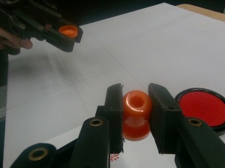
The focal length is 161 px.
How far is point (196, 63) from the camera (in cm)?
28.1
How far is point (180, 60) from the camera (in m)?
0.294
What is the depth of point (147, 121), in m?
0.094
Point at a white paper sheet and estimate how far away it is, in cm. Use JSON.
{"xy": [139, 162], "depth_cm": 16.6}
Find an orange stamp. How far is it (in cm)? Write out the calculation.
Pixel: (136, 113)
Opposite edges: (136, 140), (138, 90)
Size in pixels = √((138 − 136)² + (140 − 90)²) = 50 px
Actual size ≈ 3.0 cm
Depth = focal length × actual size / size in pixels = 161 × 3.0 / 50 = 9.7 cm
